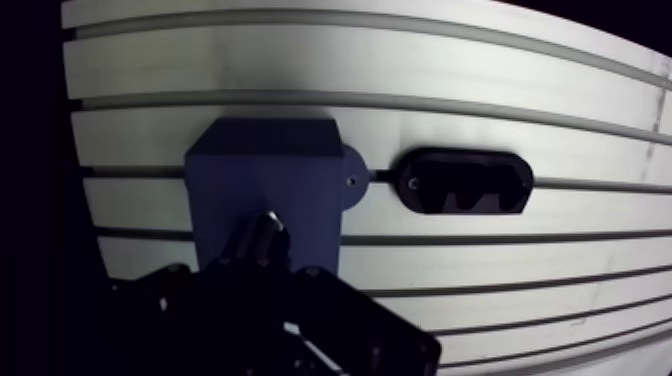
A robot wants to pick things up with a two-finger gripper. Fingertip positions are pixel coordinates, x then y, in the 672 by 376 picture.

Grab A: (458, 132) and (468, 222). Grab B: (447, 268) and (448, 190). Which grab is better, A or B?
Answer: A

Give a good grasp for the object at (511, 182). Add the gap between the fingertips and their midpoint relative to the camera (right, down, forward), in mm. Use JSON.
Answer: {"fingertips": [[466, 127], [469, 227]], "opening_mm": 75, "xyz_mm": [92, -12, 247]}

